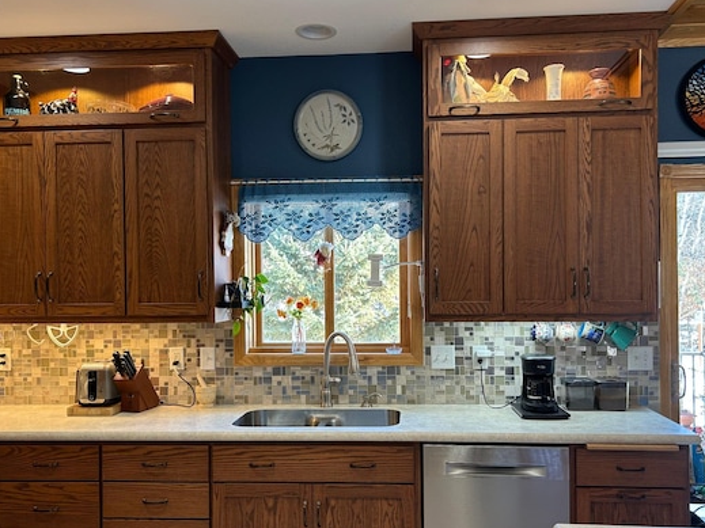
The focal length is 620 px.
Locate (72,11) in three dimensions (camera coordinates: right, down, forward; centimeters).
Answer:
(-118, -106, 268)

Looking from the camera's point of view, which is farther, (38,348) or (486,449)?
(38,348)

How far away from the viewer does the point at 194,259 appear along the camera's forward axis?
2872mm

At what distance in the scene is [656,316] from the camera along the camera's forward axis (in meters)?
2.72

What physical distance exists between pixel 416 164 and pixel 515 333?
3.20 feet

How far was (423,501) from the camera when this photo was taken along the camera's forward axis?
8.13 ft

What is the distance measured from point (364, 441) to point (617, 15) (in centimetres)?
214

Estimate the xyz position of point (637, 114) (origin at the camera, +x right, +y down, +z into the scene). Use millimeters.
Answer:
(1259, -659, 2739)

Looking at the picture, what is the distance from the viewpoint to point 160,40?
9.54 ft

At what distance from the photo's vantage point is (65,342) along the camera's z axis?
126 inches

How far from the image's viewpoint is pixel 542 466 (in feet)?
8.00

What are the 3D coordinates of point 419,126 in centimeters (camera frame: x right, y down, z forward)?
(34, -69, 315)

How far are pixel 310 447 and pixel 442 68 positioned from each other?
1781 millimetres

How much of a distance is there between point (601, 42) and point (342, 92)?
1.23 m

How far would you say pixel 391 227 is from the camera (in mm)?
3060

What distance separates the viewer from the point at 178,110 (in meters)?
2.91

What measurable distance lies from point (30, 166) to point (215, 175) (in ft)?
2.85

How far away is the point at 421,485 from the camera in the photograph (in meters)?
2.48

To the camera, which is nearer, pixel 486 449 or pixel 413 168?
pixel 486 449

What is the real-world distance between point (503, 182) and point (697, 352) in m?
1.34
